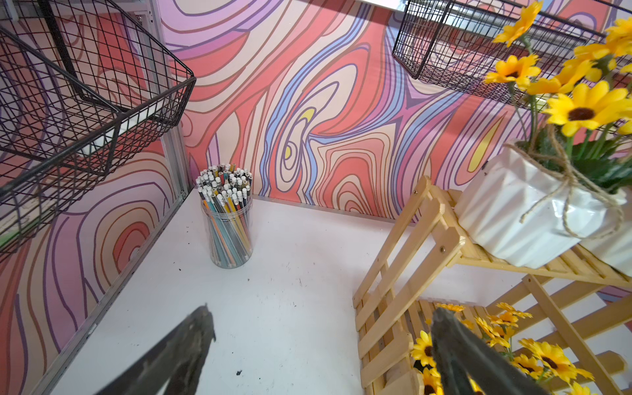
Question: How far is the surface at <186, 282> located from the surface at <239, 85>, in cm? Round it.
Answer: That's roughly 38 centimeters.

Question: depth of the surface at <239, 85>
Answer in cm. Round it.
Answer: I'd say 47 centimeters.

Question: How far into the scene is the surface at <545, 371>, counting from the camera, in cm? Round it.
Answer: That's 23 centimeters.

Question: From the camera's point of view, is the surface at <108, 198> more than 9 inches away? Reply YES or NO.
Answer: YES

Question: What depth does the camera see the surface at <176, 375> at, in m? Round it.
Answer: About 0.08 meters from the camera.

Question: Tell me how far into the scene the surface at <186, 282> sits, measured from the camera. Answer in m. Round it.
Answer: Its depth is about 0.41 meters.

